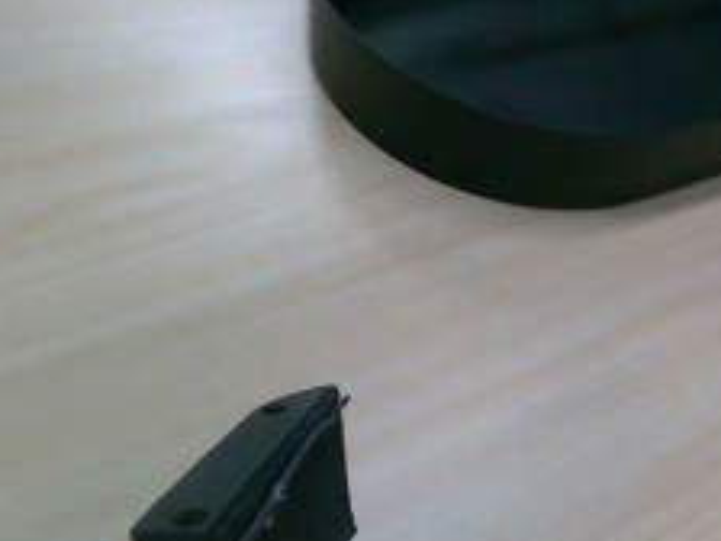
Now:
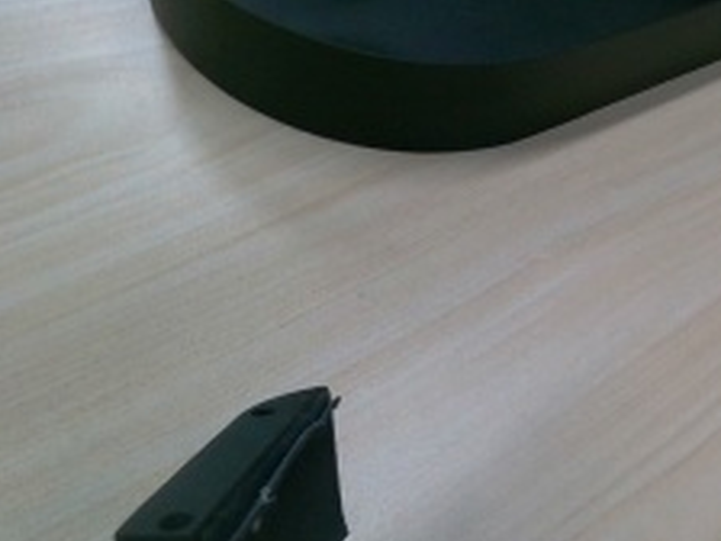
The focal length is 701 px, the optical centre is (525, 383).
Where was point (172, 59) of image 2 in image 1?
[325, 107]
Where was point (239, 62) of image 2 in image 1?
[387, 115]
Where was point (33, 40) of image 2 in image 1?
[209, 82]
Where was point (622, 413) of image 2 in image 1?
[711, 469]
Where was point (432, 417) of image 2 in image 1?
[535, 453]
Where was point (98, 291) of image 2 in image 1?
[248, 307]
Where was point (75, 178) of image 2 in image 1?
[235, 205]
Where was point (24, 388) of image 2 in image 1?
[180, 386]
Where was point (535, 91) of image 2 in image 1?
[649, 162]
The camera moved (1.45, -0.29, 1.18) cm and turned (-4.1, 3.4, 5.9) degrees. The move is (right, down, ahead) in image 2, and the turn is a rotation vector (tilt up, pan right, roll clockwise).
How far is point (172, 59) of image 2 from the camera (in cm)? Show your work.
Same point in image 1: (325, 107)
Lens distortion: small
Without the rotation = (325, 107) rotated by (4.1, -3.4, -5.9) degrees = (241, 67)
Parallax in x = 241 - 172 = 69 px
Pixels from centre = 241 - 525 = -284 px
Depth = (focal length × move right - pixels from centre × move ahead) / parallax = (701 × 1.45 - (-284) × 1.18) / 69 = (1016.45 - (-335.12)) / 69 = 1351.57 / 69 = 19.6 cm
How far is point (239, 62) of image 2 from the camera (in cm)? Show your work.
Same point in image 1: (387, 115)
Lens distortion: small
Without the rotation = (387, 115) rotated by (4.1, -3.4, -5.9) degrees = (307, 70)
Parallax in x = 307 - 239 = 68 px
Pixels from centre = 307 - 525 = -218 px
Depth = (focal length × move right - pixels from centre × move ahead) / parallax = (701 × 1.45 - (-218) × 1.18) / 68 = (1016.45 - (-257.24)) / 68 = 1273.69 / 68 = 18.7 cm
